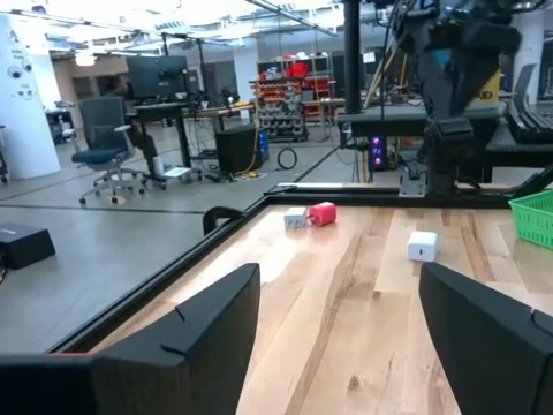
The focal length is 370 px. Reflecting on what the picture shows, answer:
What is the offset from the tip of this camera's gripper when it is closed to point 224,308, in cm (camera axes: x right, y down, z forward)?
(-3.0, 0.0, -3.2)

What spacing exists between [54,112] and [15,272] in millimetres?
3363

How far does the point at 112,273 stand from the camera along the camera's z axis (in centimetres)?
255.8

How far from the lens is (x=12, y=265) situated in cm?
283.4

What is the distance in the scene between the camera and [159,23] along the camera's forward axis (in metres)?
4.806

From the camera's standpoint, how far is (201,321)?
0.230 ft

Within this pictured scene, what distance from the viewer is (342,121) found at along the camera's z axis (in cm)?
113.4

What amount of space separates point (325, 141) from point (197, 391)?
521.0 cm

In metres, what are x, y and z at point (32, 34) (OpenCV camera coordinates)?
(-3.116, -2.229, 5.061)

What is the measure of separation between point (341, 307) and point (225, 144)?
4.301 metres

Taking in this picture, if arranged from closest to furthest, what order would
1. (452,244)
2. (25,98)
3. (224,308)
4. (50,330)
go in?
(224,308), (452,244), (50,330), (25,98)

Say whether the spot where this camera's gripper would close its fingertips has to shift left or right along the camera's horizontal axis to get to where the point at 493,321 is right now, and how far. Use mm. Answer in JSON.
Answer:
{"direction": "right", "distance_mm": 22}

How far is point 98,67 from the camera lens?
530.4 centimetres

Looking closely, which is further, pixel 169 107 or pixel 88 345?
pixel 169 107

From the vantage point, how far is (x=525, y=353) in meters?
0.059

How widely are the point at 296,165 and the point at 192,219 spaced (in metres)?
1.772

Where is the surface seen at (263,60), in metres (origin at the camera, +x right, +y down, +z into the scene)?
(-0.162, -1.906, 4.883)

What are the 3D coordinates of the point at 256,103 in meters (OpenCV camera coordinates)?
(-0.247, -1.335, 4.833)

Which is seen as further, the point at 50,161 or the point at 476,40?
the point at 50,161

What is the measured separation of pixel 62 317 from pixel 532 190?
89.64 inches

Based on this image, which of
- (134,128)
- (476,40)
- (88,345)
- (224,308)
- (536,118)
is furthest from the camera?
(134,128)

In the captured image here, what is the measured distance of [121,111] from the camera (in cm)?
368.2

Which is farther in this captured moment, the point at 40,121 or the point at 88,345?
the point at 40,121

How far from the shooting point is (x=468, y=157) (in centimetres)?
66.8

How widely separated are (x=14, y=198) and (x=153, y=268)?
10.678ft

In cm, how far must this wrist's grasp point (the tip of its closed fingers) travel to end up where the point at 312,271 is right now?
41.5

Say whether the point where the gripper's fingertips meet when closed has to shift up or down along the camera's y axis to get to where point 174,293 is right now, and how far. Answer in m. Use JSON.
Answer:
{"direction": "down", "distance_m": 0.093}
